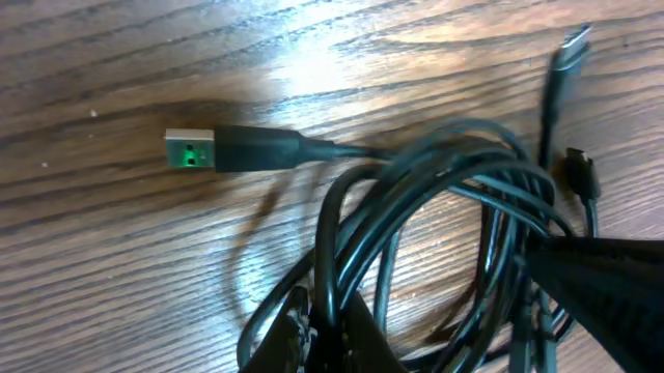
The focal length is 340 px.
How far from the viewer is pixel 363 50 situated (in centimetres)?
11.1

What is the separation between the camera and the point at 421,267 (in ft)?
0.493

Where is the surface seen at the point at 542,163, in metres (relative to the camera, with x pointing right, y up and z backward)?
(0.096, 0.011, -0.154)

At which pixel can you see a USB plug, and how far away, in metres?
(192,148), 0.099 metres

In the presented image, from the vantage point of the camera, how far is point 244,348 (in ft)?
0.414

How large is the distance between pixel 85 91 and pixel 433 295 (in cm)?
15.3

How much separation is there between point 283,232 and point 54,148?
7.2 cm

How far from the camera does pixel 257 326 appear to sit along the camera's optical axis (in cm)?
12.5

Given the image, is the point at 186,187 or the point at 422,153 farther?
the point at 422,153

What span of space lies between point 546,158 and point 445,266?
68 millimetres

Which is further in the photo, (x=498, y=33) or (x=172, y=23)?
(x=498, y=33)

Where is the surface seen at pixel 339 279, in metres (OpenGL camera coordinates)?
(0.002, -0.023, -0.084)

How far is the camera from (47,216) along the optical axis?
3.79 inches

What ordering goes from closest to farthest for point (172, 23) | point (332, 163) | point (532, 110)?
1. point (172, 23)
2. point (332, 163)
3. point (532, 110)

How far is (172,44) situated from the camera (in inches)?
3.67

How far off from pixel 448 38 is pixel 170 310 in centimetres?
13.8

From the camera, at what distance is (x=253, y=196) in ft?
0.375

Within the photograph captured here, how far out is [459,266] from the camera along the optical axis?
0.517 feet
